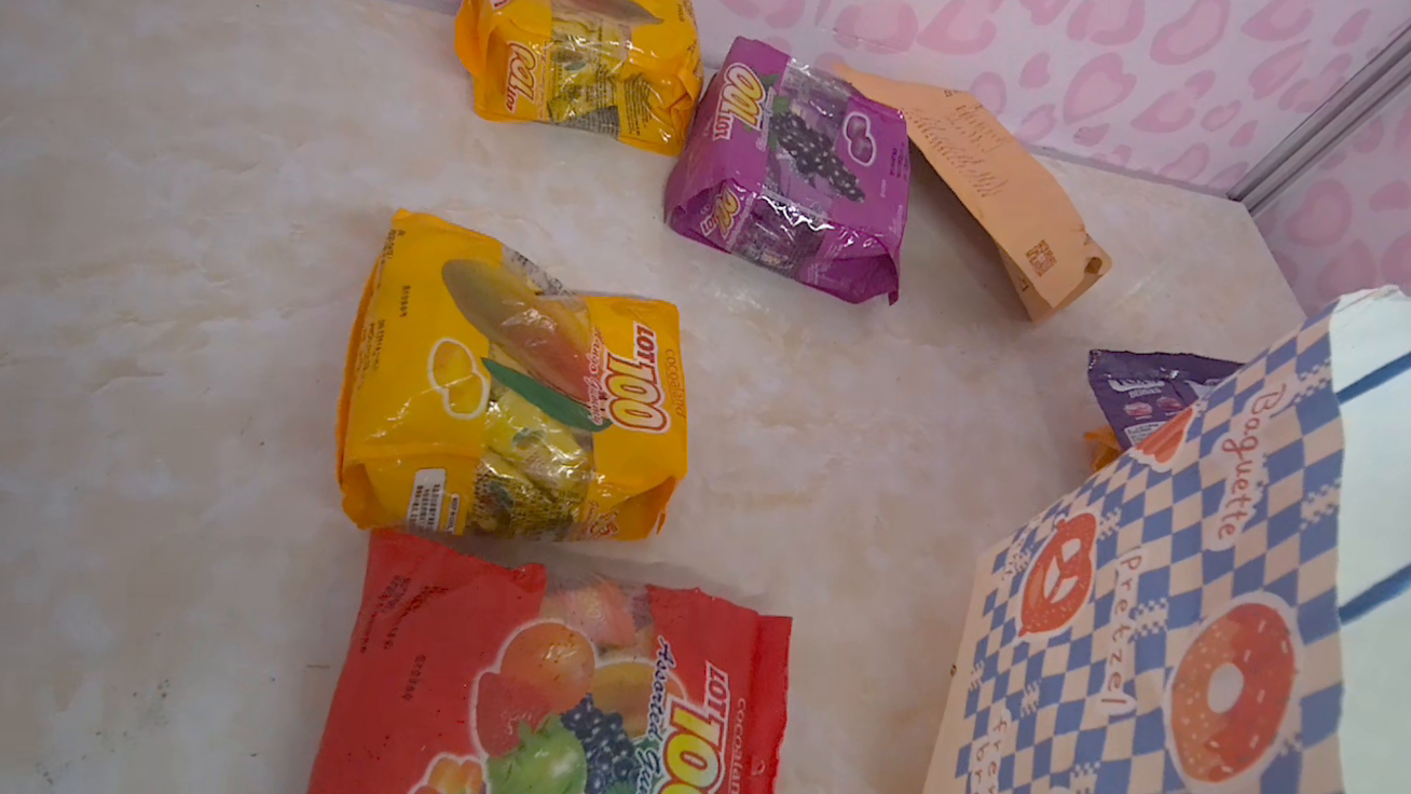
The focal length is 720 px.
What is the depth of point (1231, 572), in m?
0.22
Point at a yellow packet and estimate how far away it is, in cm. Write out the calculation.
Position in the image: (514, 410)
Edges: (347, 367), (684, 392)
Size in pixels = √((684 - 347)² + (392 - 367)²) = 338 px
True size ≈ 15.1 cm
Distance from the camera = focal length · true size / size in pixels = 720 · 15.1 / 338 = 32.2 cm
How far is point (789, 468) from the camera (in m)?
0.45
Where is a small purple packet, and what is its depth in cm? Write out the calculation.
Position in the image: (794, 172)
Edges: (691, 126), (906, 213)
Size in pixels = √((906 - 691)² + (213 - 126)²) = 232 px
True size ≈ 15.6 cm
Distance from the camera = focal length · true size / size in pixels = 720 · 15.6 / 232 = 48.4 cm
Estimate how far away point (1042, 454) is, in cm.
53.5
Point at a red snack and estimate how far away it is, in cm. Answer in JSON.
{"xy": [621, 792], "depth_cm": 28.0}
